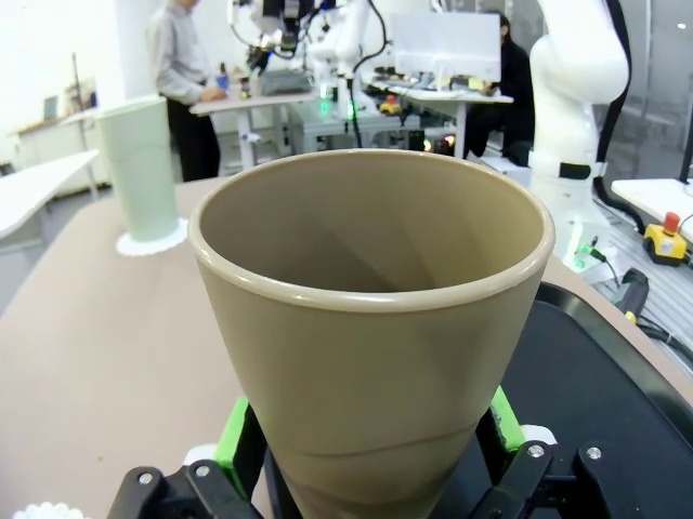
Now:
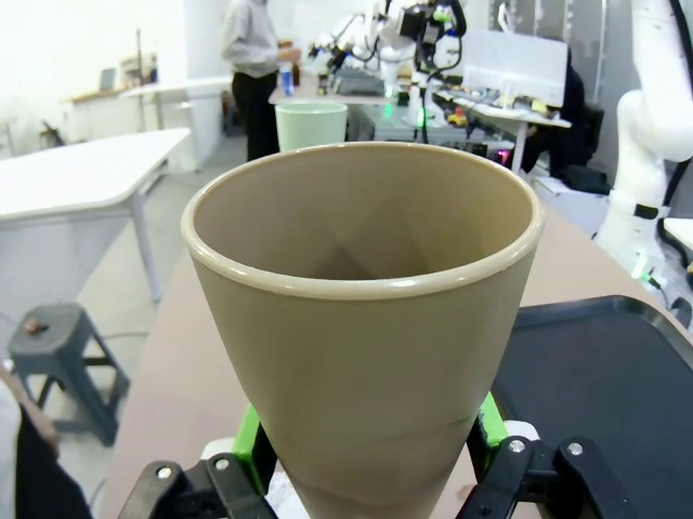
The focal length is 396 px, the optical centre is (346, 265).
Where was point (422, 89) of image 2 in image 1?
[349, 80]
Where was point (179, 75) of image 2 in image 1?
[117, 96]
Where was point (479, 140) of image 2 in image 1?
[414, 126]
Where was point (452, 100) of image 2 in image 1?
[386, 89]
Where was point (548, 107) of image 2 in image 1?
[486, 84]
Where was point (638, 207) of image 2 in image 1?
[563, 166]
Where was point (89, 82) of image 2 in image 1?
[33, 113]
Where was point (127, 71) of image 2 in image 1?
[71, 98]
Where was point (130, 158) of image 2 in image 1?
[35, 187]
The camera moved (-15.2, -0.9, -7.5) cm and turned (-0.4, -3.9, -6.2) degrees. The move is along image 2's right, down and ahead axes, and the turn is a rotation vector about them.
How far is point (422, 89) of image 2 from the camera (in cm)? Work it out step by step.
Same point in image 1: (349, 80)
Lens distortion: too large to triangulate
Estimated depth ≈ 179.6 cm
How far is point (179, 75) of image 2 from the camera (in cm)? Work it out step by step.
Same point in image 1: (117, 96)
Lens distortion: too large to triangulate
Estimated depth ≈ 305.6 cm
